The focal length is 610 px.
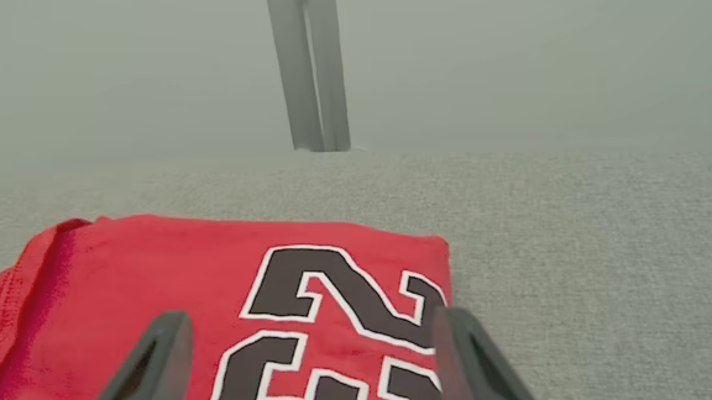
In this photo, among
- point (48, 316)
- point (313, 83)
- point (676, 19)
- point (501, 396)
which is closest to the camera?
point (501, 396)

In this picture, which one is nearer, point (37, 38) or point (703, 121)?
point (703, 121)

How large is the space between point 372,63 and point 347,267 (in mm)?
518

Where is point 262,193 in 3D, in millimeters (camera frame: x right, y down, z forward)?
(-60, -4, 394)

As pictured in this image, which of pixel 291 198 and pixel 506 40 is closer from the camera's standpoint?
pixel 291 198

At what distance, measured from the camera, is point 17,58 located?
79.8 cm

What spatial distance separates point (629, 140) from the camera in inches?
16.76

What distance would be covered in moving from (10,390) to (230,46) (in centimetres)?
59.2

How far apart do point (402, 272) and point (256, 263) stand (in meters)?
0.059

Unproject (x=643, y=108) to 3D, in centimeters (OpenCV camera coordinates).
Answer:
(30.8, -9.6, 71.1)

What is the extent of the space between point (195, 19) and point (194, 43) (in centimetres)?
3.0

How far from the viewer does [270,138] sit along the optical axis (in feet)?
2.636

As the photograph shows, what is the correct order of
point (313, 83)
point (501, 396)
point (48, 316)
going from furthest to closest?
point (313, 83), point (48, 316), point (501, 396)

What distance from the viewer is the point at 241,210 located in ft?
1.230

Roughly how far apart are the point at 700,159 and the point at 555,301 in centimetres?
18.1

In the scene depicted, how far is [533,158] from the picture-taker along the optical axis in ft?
1.339

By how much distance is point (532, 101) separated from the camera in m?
0.725

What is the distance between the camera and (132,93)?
0.800 m

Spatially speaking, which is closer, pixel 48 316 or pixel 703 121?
pixel 48 316

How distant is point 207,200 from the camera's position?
39.5 centimetres

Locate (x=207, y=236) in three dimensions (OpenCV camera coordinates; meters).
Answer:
(-0.066, 0.016, 0.269)

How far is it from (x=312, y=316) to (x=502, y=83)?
0.556 metres

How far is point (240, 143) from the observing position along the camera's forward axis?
0.810m
